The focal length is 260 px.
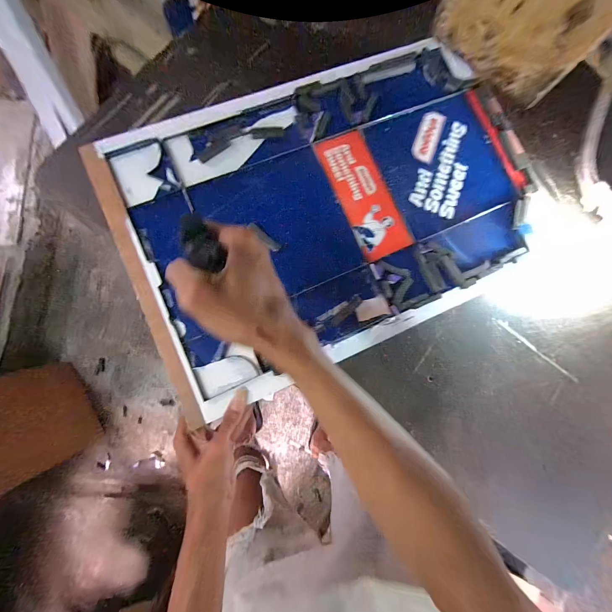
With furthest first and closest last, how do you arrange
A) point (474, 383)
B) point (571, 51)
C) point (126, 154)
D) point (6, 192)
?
1. point (6, 192)
2. point (474, 383)
3. point (126, 154)
4. point (571, 51)

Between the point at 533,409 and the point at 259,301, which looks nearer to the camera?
the point at 259,301

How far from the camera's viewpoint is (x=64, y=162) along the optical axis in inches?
41.37

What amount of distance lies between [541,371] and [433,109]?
0.448 metres

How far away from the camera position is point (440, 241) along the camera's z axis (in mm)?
395

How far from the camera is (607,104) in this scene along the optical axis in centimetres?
32.2

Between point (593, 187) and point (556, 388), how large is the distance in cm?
30.6

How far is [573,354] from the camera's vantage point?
0.424 m

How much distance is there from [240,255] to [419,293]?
282 mm

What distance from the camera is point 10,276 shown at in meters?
0.950

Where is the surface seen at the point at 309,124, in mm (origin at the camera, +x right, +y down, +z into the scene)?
(5, -272, 396)

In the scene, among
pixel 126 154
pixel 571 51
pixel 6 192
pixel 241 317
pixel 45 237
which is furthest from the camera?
pixel 45 237

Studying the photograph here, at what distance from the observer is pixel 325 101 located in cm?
40.2

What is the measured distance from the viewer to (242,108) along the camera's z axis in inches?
15.52

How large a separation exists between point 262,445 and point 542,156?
118.5 cm

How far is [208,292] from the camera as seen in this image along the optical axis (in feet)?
0.565

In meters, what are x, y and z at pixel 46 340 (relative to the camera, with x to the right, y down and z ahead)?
(-0.966, 0.129, 0.984)

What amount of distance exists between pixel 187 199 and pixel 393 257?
30.4cm

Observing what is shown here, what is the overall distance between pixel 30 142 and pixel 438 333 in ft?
4.876

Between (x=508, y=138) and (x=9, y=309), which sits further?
(x=9, y=309)

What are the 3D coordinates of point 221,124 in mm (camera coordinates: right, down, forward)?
(-124, -268, 390)

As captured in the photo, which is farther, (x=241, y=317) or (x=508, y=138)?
(x=508, y=138)

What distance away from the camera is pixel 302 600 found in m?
0.375
